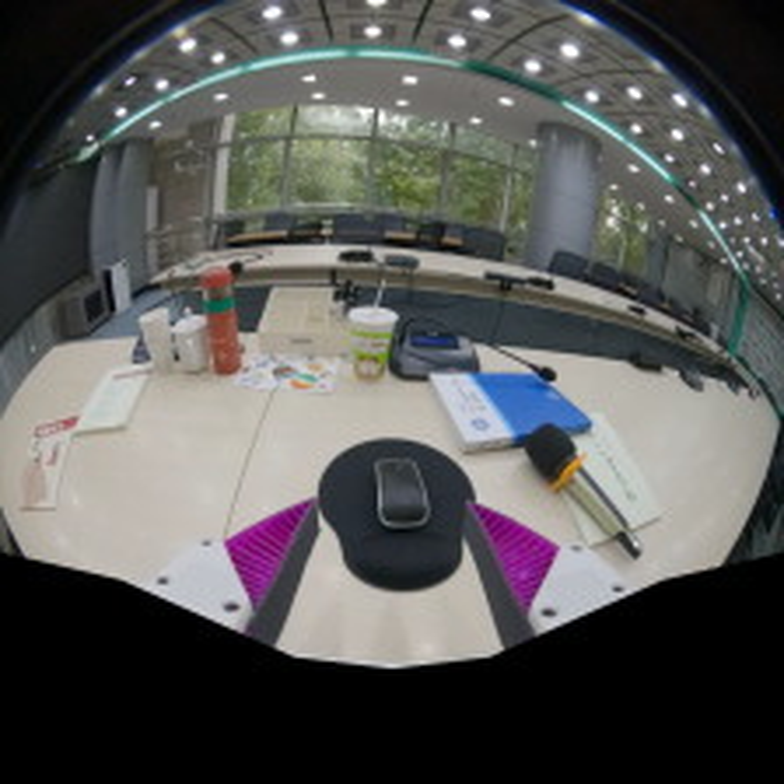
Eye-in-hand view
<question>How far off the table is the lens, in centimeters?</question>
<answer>33.3</answer>
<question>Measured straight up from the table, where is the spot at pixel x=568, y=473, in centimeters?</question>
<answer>5.0</answer>
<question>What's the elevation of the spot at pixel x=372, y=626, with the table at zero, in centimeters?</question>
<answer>0.0</answer>
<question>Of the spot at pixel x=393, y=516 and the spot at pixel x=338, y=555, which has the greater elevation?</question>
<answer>spot at pixel x=393, y=516</answer>
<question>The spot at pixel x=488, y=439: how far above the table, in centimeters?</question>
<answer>2.6</answer>
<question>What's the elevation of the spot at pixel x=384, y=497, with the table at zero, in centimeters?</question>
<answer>3.4</answer>
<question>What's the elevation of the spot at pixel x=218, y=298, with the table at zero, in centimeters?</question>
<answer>16.9</answer>
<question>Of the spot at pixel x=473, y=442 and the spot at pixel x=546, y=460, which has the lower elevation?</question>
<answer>spot at pixel x=473, y=442</answer>
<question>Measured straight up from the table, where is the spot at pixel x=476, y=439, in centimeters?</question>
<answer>2.7</answer>
